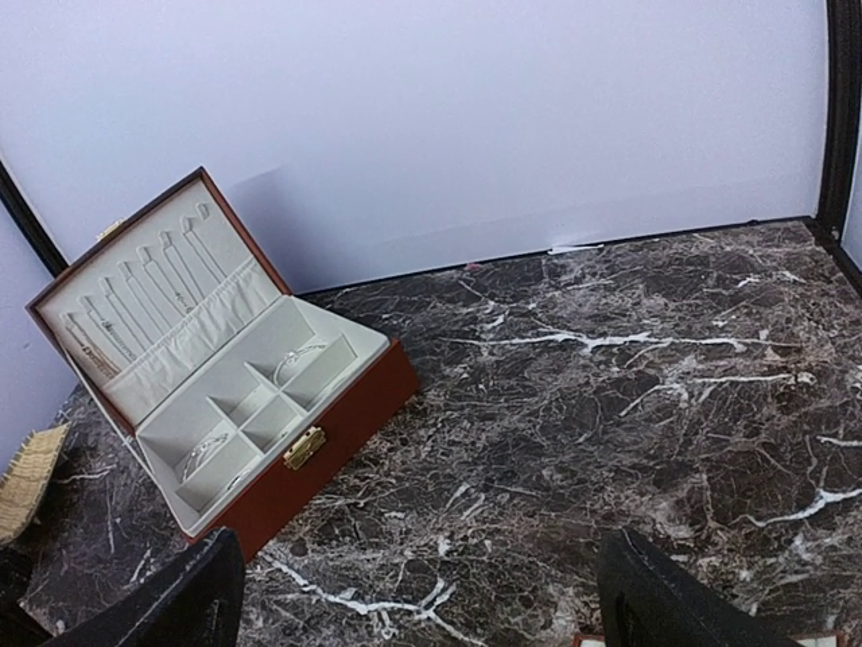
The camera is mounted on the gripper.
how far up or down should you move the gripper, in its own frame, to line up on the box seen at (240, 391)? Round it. Go 7 inches down.
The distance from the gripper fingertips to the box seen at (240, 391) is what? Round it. Something like 16 inches.
